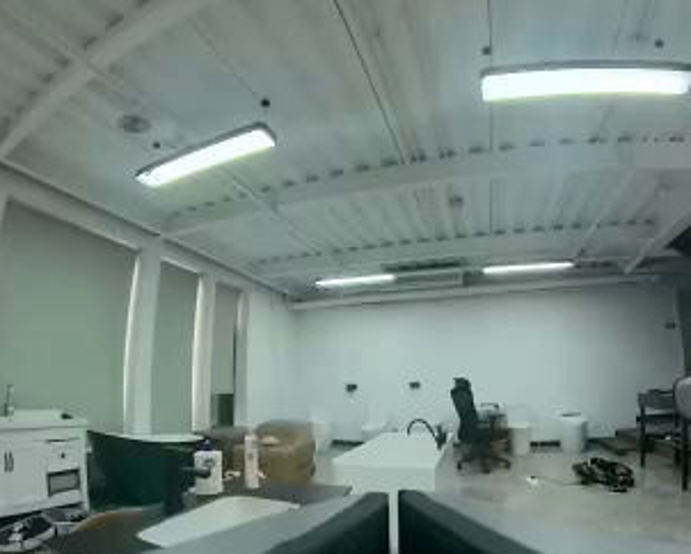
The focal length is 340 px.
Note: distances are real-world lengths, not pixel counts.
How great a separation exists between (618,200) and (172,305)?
5075mm

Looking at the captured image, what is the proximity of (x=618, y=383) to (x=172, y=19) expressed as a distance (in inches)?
241.33

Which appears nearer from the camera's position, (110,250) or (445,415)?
(110,250)

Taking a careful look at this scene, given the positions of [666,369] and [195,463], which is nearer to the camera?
[195,463]

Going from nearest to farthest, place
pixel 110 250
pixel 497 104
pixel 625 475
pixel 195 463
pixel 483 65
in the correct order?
pixel 195 463 → pixel 483 65 → pixel 497 104 → pixel 625 475 → pixel 110 250

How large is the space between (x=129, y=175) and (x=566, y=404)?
6.032 metres

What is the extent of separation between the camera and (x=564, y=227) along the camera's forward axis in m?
3.657

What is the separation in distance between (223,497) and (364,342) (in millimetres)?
4661

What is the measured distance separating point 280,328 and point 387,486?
4.086 meters

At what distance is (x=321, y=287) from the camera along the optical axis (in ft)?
19.067

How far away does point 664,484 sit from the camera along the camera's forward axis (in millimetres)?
2027

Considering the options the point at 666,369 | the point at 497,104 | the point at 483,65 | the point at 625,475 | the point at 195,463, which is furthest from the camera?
the point at 666,369

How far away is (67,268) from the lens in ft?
9.198

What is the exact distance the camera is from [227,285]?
4879 mm

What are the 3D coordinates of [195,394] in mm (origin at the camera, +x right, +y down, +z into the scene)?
(-1893, 1430, 4025)

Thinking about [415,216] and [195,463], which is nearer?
[195,463]

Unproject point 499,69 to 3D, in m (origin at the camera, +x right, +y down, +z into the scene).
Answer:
(0.722, -1.031, 1.475)

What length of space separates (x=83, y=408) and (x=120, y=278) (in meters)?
1.349

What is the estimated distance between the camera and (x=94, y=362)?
294.0cm

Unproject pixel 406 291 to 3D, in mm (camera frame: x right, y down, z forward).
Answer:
(940, 226, 5300)

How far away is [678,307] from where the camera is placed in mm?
3880

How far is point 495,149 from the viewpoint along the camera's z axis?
2496 mm

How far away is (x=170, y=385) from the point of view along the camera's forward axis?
3713 mm
